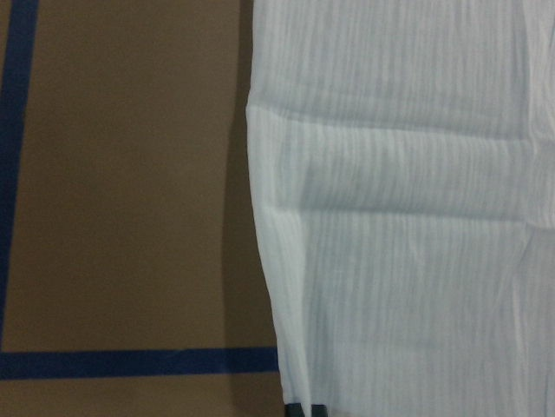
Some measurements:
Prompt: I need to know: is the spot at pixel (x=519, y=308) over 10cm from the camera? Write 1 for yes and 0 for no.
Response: 1

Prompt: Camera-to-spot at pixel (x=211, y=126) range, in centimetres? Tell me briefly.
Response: About 17.6cm.

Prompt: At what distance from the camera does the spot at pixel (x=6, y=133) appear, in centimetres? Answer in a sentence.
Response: The camera is 15.7cm from the spot at pixel (x=6, y=133).

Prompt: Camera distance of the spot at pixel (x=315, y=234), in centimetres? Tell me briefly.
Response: Close to 18.0cm.

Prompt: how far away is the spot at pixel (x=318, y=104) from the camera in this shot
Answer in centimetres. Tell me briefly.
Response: Maybe 18.5cm.

